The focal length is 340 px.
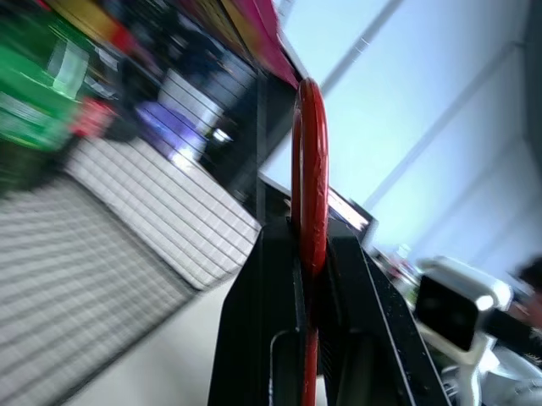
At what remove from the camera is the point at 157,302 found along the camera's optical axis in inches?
11.03

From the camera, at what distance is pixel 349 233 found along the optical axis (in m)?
0.079

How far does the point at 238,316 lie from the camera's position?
6.2 cm

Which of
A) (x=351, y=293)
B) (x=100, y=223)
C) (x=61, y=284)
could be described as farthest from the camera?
(x=100, y=223)

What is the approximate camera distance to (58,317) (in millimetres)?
206

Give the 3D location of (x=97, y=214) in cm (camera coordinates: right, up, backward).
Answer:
(-17.1, -1.2, -32.8)

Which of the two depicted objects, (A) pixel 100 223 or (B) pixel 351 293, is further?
(A) pixel 100 223

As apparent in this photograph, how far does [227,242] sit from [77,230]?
23.0 centimetres

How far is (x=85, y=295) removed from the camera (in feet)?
0.773

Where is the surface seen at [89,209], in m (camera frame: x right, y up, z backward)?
(-0.178, -0.007, -0.325)

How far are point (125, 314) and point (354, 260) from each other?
22.8 cm

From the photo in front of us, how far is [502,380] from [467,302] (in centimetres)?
11.5

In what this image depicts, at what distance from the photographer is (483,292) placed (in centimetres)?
18.1

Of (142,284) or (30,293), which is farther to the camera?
(142,284)

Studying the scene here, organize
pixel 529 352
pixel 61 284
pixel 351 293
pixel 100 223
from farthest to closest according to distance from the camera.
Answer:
1. pixel 100 223
2. pixel 61 284
3. pixel 529 352
4. pixel 351 293

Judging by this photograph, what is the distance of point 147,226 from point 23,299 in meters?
0.176

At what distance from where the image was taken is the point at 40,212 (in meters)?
0.270

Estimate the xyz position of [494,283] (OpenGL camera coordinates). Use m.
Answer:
(0.123, -0.045, -0.183)

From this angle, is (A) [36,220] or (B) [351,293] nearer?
(B) [351,293]

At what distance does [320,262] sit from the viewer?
0.071 m

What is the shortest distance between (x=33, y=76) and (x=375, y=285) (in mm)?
237

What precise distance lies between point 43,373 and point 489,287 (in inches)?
9.48

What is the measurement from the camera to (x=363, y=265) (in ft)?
0.227
